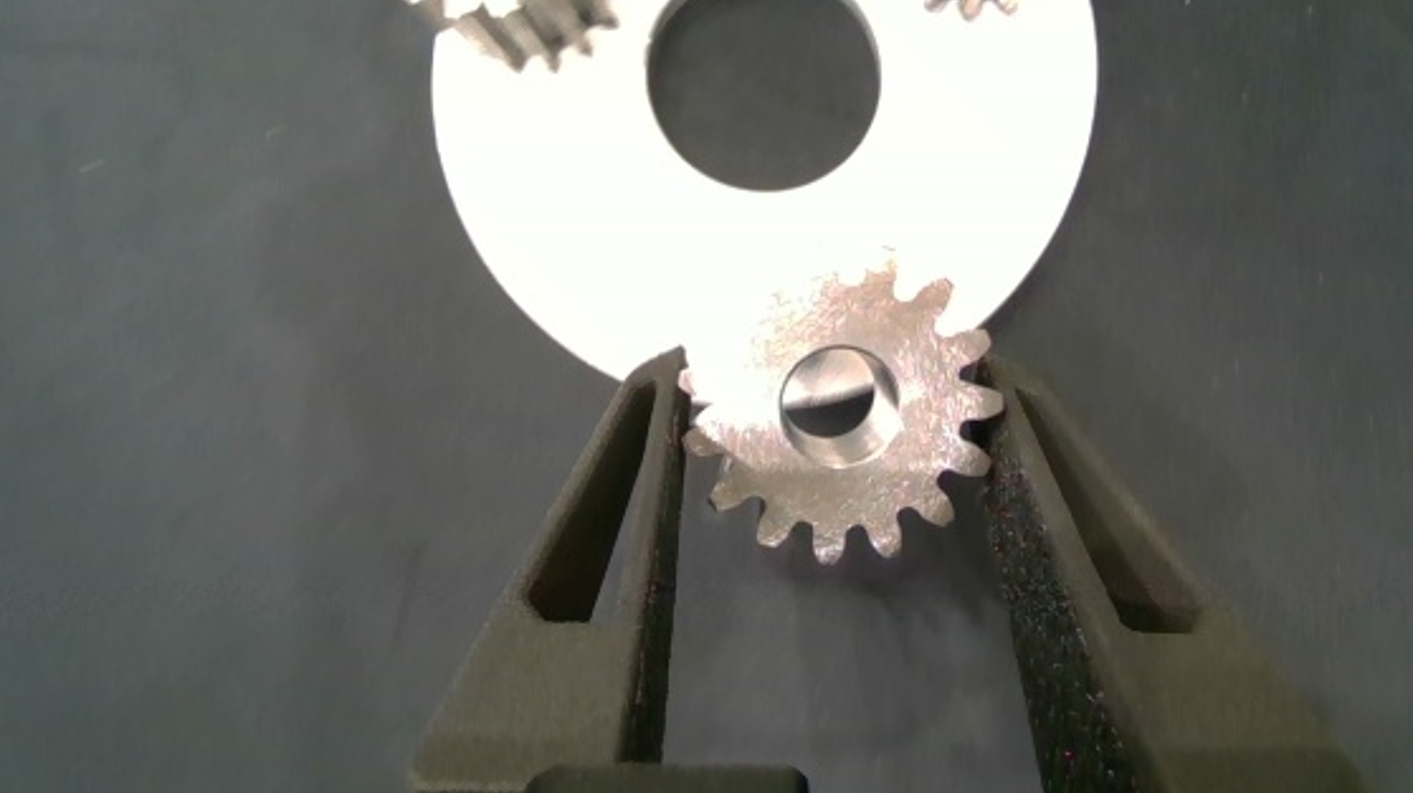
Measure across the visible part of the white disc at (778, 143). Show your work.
True size ~ 13.8 cm
Edges: (451, 188), (1091, 101)
Size in the image = sqrt((1091 - 451)**2 + (188 - 101)**2) = 646 px
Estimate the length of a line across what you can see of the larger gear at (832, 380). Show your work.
True size ~ 3.4 cm
Edges: (796, 295), (900, 537)
Size in the image = sqrt((900 - 796)**2 + (537 - 295)**2) = 263 px
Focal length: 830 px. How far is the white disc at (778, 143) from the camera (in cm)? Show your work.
Distance = focal length * true size / size in the image = 830 * 13.8 / 646 = 17.7 cm
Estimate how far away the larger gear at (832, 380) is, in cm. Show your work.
Distance = focal length * true size / size in the image = 830 * 3.4 / 263 = 10.7 cm
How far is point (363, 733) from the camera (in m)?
0.183
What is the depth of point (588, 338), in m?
0.174
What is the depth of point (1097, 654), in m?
0.075
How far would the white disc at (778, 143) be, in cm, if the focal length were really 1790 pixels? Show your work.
Distance = focal length * true size / size in the image = 1790 * 13.8 / 646 = 38.2 cm
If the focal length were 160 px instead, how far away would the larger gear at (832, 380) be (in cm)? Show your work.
Distance = focal length * true size / size in the image = 160 * 3.4 / 263 = 2.1 cm
